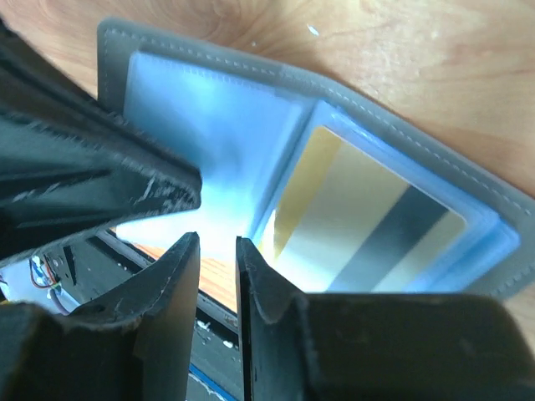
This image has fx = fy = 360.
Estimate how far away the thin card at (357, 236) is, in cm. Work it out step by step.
Actual size ≈ 5.4 cm
Opposite edges: (284, 188), (415, 274)
Size in pixels = √((415 − 284)² + (274 − 188)²) = 157 px
Depth = focal length × actual size ÷ size in pixels = 360 × 5.4 ÷ 157 = 12.4 cm
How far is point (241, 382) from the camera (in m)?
0.252
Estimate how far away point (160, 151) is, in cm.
12.7
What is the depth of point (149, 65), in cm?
12.2
